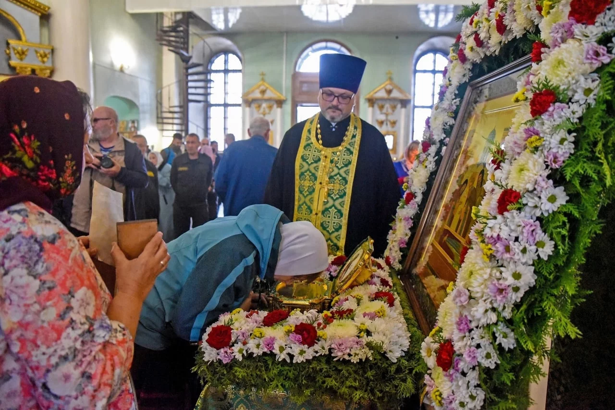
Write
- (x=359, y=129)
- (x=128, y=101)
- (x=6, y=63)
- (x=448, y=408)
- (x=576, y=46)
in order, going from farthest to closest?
(x=128, y=101) → (x=6, y=63) → (x=359, y=129) → (x=448, y=408) → (x=576, y=46)

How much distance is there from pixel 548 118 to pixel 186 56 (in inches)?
512

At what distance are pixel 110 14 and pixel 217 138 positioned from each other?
5298mm

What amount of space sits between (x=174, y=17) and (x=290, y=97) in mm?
3885

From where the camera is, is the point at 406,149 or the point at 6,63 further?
the point at 6,63

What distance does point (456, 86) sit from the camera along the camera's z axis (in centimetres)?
214

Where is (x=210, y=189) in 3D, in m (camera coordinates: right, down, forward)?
(-1.37, -0.22, 6.49)

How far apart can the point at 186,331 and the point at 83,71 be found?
808cm

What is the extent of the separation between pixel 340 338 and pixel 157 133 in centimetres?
1272

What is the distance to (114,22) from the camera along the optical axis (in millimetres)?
10852

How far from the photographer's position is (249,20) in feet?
40.6

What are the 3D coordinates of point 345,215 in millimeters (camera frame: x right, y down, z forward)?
(244, 65, 2986)

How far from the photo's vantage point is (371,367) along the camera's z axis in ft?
4.84

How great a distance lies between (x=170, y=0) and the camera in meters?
10.1

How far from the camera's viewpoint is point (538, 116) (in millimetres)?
1087

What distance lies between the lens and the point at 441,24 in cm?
1226

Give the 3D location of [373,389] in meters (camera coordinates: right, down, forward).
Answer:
(0.21, 0.58, 1.45)

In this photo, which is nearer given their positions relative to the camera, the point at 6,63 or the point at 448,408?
the point at 448,408

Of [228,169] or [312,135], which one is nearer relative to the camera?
[312,135]

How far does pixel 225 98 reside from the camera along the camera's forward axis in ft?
49.4

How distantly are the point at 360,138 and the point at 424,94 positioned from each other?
11.9m

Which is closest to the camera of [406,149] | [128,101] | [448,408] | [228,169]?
[448,408]

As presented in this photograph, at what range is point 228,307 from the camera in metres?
1.79
